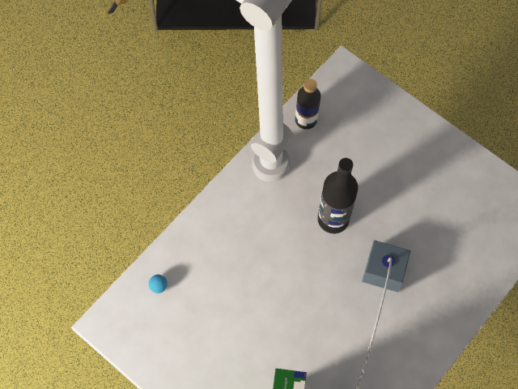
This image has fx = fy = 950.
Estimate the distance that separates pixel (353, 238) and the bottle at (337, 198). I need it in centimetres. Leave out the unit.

20

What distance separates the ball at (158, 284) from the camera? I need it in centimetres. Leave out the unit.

212

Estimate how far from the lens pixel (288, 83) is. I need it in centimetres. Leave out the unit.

314

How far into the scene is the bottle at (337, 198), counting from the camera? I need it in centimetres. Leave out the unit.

205

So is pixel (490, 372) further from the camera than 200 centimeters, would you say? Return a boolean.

True

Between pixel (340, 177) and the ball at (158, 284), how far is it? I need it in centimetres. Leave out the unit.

48

